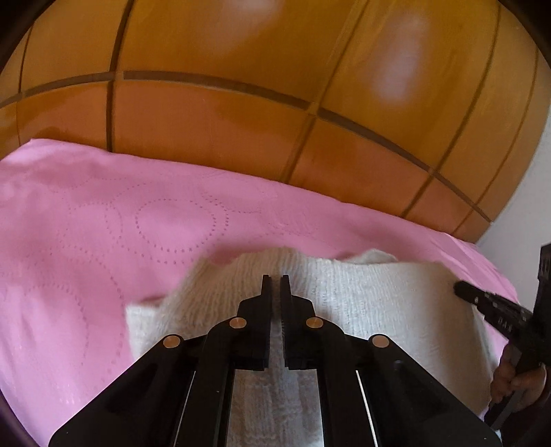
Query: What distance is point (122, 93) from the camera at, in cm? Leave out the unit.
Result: 24.5
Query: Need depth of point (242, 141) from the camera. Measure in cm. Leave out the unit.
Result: 35.4
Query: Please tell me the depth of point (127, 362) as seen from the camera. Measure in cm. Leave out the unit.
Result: 10.5
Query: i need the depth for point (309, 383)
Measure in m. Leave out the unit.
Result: 0.108
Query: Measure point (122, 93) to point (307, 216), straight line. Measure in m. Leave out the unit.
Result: 0.406
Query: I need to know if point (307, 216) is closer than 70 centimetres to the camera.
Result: yes
